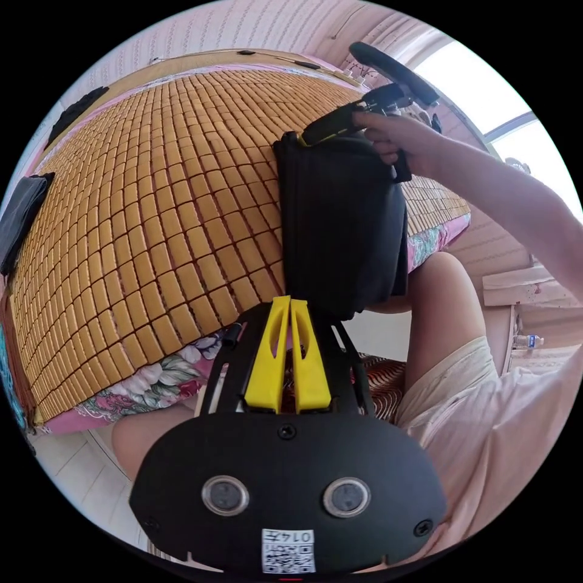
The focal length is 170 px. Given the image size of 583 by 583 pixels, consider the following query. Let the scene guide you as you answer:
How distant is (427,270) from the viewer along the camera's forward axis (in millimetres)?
369

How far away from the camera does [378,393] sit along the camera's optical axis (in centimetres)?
31.5

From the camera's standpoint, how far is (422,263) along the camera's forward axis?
38.5 cm

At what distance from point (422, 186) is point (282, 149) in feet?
1.648

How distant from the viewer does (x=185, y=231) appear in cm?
18.4

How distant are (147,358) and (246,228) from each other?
0.205 metres

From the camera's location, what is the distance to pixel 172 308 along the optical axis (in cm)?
17.0

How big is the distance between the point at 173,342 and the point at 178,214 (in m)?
0.164

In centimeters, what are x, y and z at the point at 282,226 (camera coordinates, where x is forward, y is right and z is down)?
(22.3, -1.5, -9.7)

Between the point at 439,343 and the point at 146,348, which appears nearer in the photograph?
the point at 146,348

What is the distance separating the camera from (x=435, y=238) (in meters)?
0.377

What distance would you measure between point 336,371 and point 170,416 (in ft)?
0.899

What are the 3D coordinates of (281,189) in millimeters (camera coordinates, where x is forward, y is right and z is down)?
(229, -18, -162)

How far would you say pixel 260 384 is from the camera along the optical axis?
2.60 inches

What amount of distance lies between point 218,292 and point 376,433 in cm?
19.3

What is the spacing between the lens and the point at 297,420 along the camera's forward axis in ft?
0.161

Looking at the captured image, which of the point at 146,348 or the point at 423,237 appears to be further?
the point at 423,237

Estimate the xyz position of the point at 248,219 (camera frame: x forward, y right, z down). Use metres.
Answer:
(0.210, -0.060, -0.103)

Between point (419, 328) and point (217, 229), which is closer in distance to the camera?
point (217, 229)

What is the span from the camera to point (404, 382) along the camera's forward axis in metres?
0.327

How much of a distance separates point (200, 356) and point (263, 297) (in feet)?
0.345
